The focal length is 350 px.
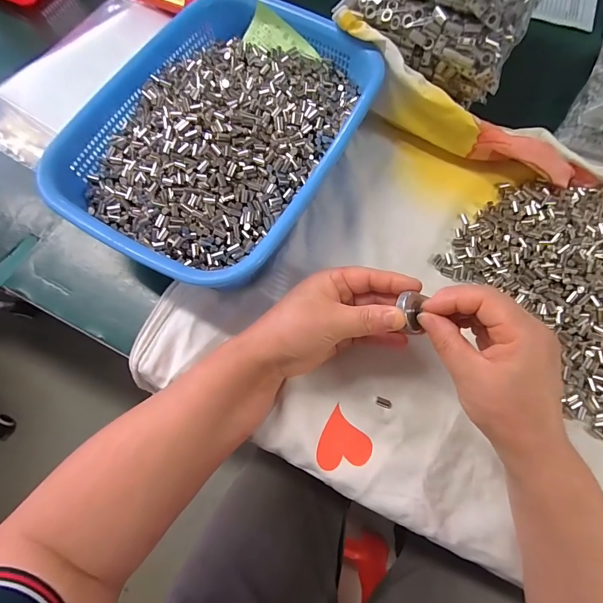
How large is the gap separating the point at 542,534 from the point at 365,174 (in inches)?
12.56

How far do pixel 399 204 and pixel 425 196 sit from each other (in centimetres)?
3.0

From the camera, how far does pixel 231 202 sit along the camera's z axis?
297 millimetres

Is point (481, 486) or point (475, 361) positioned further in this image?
point (481, 486)

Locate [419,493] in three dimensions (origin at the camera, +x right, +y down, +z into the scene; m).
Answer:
(0.090, 0.146, 0.267)

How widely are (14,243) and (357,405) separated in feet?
1.181

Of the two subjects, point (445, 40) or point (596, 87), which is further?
point (596, 87)

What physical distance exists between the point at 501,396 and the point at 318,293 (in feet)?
0.437

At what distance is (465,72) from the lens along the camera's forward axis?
30.8 cm

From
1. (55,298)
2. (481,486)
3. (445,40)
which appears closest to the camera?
(481,486)

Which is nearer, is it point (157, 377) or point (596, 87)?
point (157, 377)

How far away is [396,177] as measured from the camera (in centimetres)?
35.8

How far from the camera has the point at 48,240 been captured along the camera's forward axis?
1.146 feet

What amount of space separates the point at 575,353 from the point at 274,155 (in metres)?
0.308

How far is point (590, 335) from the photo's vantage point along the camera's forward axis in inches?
11.49

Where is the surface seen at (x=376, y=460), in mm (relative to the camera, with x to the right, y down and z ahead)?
(60, 125, 278)

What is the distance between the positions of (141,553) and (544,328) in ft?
1.009

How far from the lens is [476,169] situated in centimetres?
35.8

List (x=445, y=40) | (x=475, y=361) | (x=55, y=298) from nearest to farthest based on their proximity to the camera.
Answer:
1. (x=475, y=361)
2. (x=445, y=40)
3. (x=55, y=298)

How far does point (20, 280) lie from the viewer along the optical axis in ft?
1.095

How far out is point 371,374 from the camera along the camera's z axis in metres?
0.298

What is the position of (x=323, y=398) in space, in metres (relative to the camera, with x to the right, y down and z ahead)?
(0.019, 0.080, 0.293)

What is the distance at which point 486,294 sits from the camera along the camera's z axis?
0.211 meters
